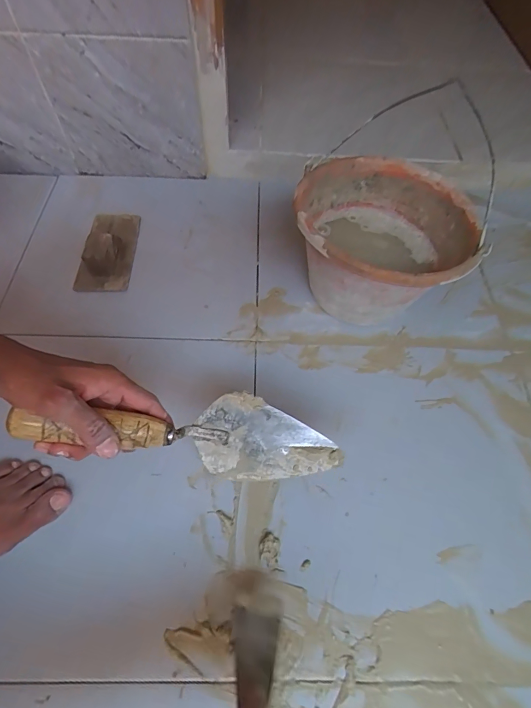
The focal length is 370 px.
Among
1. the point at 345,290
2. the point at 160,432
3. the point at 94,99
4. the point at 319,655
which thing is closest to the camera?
the point at 160,432

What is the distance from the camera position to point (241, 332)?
0.572 meters

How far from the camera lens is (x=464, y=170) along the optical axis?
2.362 ft

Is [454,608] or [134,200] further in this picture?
[134,200]

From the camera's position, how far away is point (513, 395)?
1.754 feet

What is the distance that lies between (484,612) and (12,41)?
39.19 inches

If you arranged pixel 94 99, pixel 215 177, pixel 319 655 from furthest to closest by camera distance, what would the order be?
1. pixel 215 177
2. pixel 94 99
3. pixel 319 655

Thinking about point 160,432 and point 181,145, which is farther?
point 181,145

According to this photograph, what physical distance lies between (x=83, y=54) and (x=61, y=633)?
78.7 centimetres

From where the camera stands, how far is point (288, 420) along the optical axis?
395 mm

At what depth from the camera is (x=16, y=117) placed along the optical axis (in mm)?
648

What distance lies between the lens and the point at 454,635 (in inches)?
15.53

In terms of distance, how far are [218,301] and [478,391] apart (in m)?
0.414

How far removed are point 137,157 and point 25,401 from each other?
1.971 feet

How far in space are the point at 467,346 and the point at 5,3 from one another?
32.87 inches

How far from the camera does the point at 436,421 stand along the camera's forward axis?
506mm

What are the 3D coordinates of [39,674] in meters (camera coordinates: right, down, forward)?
(-0.227, 0.321, 0.369)

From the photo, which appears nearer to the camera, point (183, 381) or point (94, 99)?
point (183, 381)

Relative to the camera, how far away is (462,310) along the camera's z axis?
59.8cm

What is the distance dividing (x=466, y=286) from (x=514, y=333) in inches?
4.16

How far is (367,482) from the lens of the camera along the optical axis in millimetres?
467

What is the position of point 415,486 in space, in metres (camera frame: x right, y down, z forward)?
(0.189, 0.167, 0.463)

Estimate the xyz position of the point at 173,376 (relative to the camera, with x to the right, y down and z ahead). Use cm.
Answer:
(-13.6, 3.3, 54.2)
